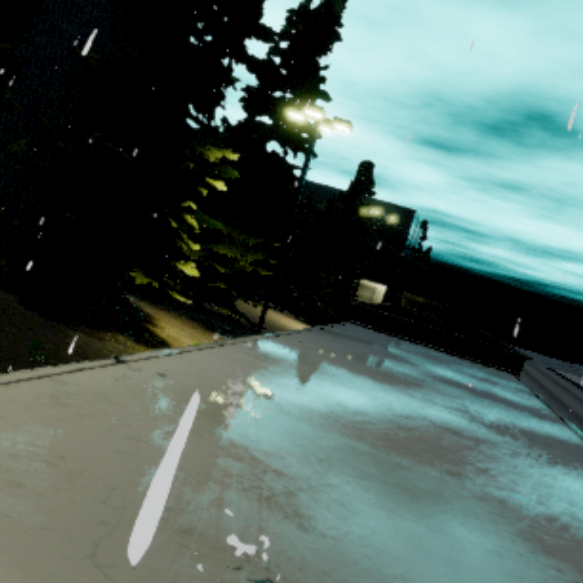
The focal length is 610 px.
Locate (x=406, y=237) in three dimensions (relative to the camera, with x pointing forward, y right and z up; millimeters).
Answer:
(77823, 14449, 6131)

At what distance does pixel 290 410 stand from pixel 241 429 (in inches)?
19.8

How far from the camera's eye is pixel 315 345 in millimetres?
4929

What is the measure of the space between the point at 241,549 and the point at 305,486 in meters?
0.65

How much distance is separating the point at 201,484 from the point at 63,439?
0.37 m

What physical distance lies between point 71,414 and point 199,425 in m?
0.41

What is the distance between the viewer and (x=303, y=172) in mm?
23045

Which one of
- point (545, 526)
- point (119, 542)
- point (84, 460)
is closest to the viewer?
point (119, 542)

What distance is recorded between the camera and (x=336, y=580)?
116 centimetres

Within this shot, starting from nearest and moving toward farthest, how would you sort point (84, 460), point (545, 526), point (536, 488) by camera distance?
point (84, 460), point (545, 526), point (536, 488)

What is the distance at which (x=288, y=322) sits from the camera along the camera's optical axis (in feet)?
146

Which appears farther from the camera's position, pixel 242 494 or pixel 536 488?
pixel 536 488

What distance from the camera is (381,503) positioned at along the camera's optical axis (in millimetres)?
1680

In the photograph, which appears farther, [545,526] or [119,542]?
[545,526]

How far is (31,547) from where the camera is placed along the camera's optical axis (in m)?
0.98

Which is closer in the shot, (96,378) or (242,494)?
(242,494)

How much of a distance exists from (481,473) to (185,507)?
1474mm

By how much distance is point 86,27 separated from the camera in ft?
71.5

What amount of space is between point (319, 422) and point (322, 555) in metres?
1.18

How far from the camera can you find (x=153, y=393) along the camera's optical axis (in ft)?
7.05

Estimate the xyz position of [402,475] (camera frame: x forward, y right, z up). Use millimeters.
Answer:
(2022, 385, -641)

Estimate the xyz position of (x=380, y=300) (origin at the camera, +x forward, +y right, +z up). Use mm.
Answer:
(70376, 10202, -1498)

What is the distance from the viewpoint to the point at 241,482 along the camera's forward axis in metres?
1.54
